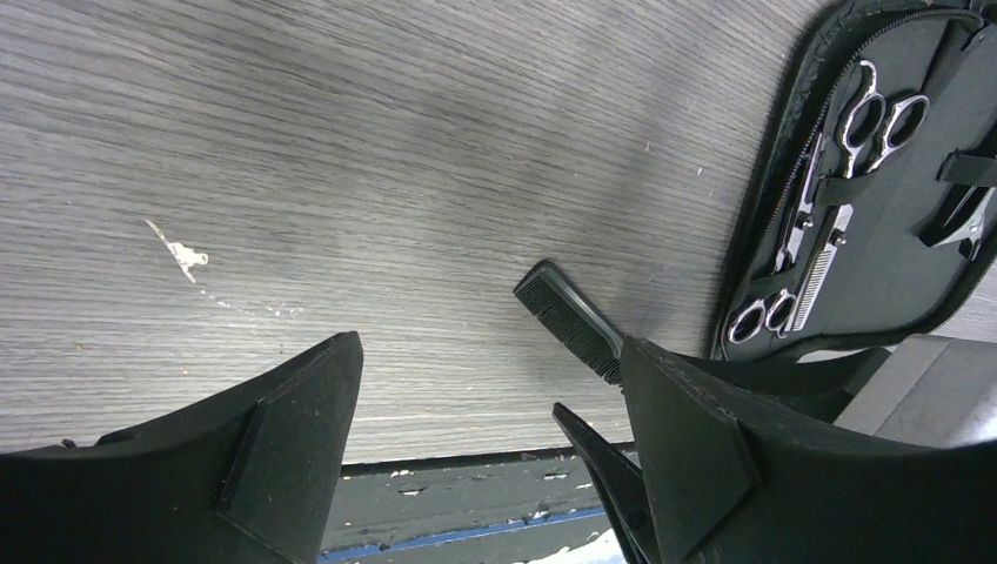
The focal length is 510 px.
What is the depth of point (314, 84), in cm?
14.0
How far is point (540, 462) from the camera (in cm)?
29.8
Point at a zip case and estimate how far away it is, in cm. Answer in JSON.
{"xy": [863, 252], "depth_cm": 30.3}
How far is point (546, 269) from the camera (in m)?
0.211
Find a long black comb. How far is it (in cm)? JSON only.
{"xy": [548, 294], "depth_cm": 21.8}
